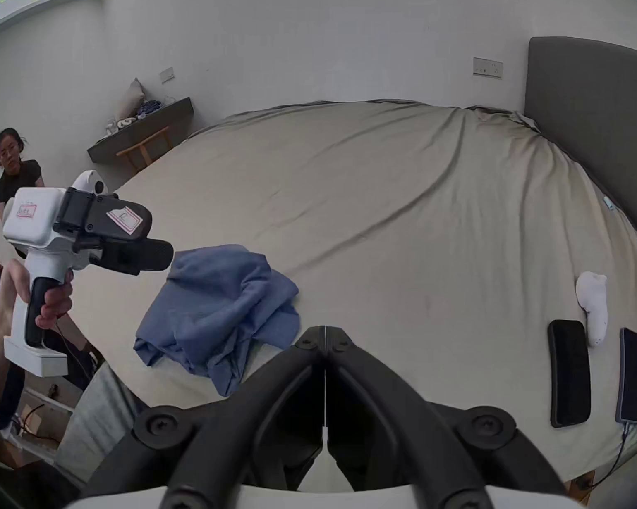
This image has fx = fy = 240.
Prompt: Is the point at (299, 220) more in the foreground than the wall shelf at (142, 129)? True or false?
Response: true

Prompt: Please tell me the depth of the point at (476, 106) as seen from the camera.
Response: 0.932 m

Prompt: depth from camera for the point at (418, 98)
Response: 1.036 m

